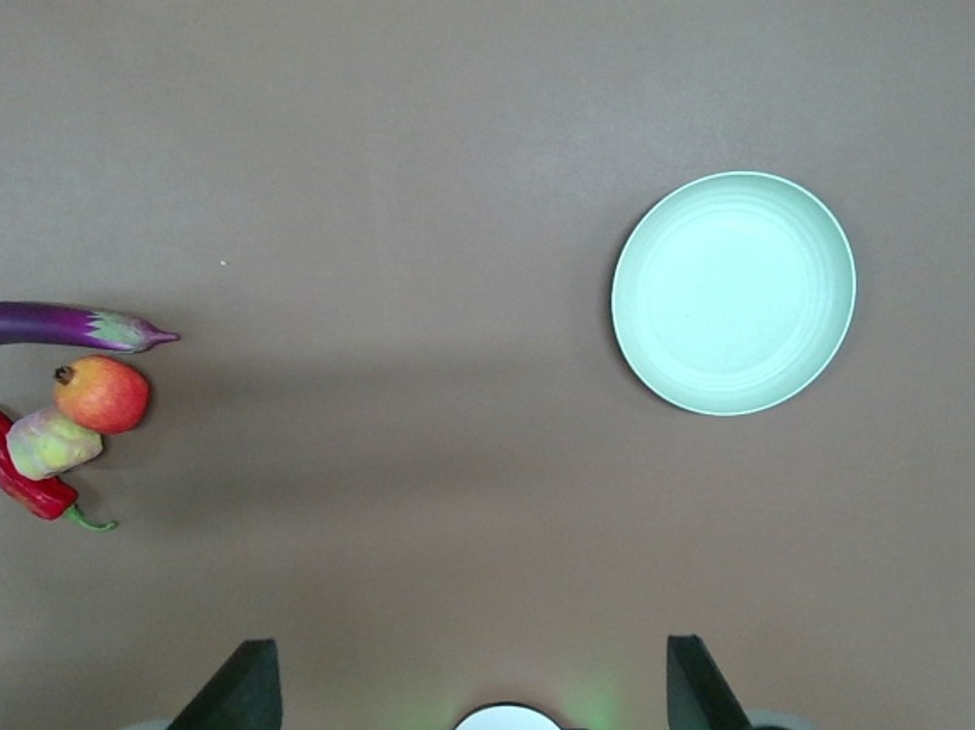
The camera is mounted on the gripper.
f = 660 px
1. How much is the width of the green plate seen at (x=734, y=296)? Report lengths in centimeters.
That'd be about 22.6 centimeters.
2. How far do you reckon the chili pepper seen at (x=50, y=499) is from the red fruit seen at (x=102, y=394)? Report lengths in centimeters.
About 15.4 centimeters apart.
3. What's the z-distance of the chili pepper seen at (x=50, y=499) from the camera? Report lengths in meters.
0.680 meters or so.
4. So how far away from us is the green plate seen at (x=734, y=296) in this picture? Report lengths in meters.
Roughly 0.622 meters.
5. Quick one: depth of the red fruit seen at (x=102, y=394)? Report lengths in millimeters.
Around 623 millimeters.
